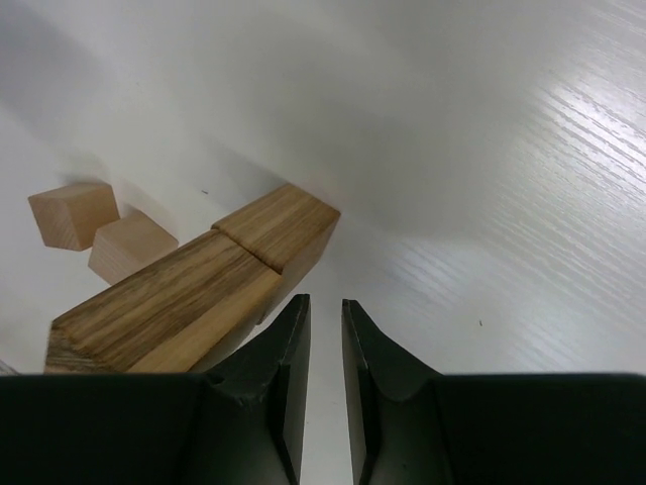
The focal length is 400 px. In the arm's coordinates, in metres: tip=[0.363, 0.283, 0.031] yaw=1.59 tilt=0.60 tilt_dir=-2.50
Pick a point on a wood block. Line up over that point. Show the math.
Wood block: at (71, 212)
Where the gripper would land: (358, 260)
Offset right in the picture ≈ -0.151 m
Offset up in the picture ≈ 0.016 m
Picture right, in the arm's axes = (cos(yaw), sin(yaw)) = (cos(1.59), sin(1.59)) = (-0.019, 1.000)
Picture up, in the arm's axes = (-sin(yaw), cos(yaw)) = (-1.000, -0.019)
Move = offset right × picture right + offset up × picture up = -0.151 × (-0.019, 1.000) + 0.016 × (-1.000, -0.019) = (-0.013, -0.151) m
Goal = tip + move = (0.363, 0.283) + (-0.013, -0.151) = (0.350, 0.132) m
Length of the move = √((-0.013)² + (-0.151)²) = 0.152 m
Lined up already (within 0.02 m)? 0.152 ≥ 0.02, so no
